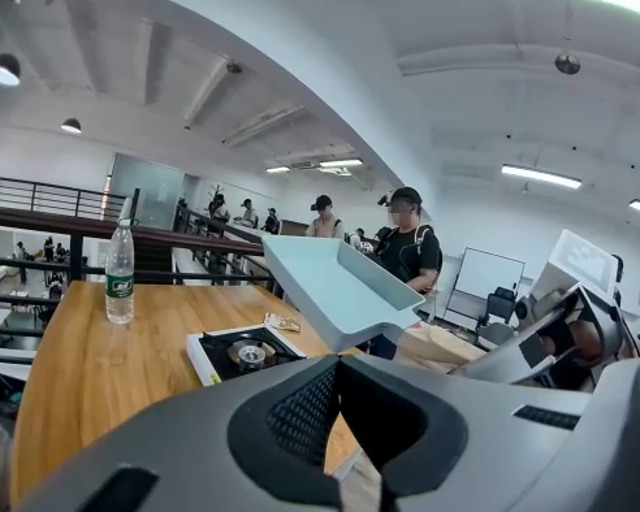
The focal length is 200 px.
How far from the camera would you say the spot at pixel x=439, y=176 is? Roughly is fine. 12 ft
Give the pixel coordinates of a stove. x=242, y=351
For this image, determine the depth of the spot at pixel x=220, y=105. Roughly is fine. 12 ft
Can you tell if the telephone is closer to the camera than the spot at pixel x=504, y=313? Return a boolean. Can't see any telephone
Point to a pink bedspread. Not in this picture
